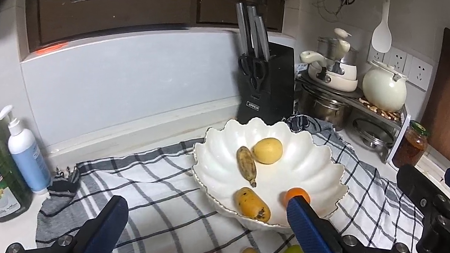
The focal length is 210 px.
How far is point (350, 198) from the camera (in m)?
0.356
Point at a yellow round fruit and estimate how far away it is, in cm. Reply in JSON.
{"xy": [267, 150], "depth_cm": 40.8}
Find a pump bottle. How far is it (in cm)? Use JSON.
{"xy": [27, 153], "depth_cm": 26.7}
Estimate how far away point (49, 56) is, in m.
0.274
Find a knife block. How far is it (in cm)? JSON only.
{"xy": [264, 89], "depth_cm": 49.0}
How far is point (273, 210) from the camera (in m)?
0.333
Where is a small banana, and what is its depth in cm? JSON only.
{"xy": [246, 161], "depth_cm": 39.9}
